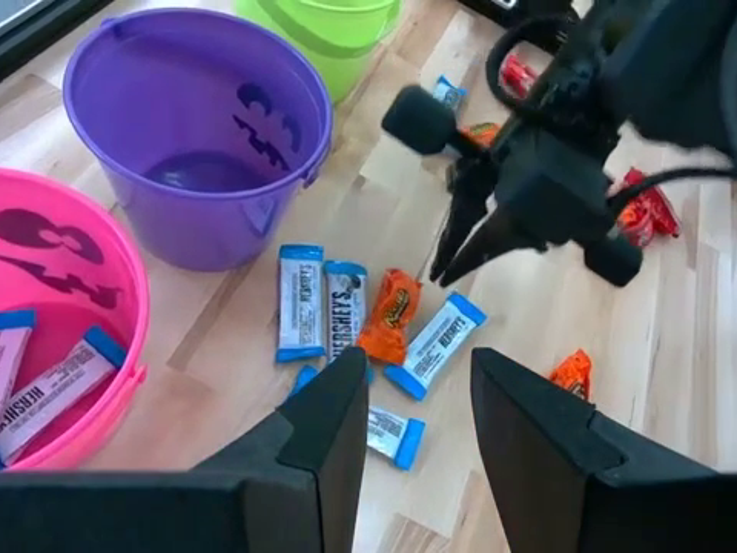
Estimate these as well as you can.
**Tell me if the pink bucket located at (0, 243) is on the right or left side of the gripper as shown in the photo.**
left

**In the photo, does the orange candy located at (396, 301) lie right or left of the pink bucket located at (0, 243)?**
right

